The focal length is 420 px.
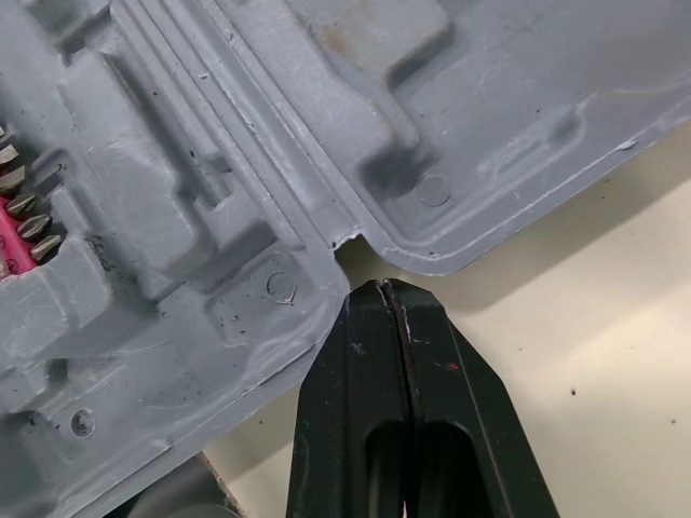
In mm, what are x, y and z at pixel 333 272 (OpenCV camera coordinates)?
(-3, 2, 93)

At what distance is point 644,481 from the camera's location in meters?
0.10

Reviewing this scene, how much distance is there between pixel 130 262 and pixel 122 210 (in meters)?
0.01

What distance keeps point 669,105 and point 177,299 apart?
0.12 metres

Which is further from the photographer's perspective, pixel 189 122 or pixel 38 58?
pixel 38 58

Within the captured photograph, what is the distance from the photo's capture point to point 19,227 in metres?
0.12

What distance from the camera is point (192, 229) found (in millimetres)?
103

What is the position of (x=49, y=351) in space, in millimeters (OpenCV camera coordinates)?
(-78, 23, 110)

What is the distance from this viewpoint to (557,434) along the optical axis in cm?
10.2

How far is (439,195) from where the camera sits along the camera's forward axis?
10.2 centimetres

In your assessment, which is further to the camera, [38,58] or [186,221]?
[38,58]

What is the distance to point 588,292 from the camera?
0.10m

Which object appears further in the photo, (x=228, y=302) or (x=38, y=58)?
(x=38, y=58)

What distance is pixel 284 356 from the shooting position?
0.10m

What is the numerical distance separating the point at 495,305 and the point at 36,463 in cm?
12.8

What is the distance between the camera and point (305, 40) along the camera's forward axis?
10.6 cm

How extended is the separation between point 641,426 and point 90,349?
13.7cm

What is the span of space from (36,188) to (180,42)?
6.2cm

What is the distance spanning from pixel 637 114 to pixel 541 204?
29 mm

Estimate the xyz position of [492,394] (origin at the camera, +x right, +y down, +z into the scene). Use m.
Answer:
(0.022, 0.020, 0.063)

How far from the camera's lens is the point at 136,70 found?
11.3 centimetres
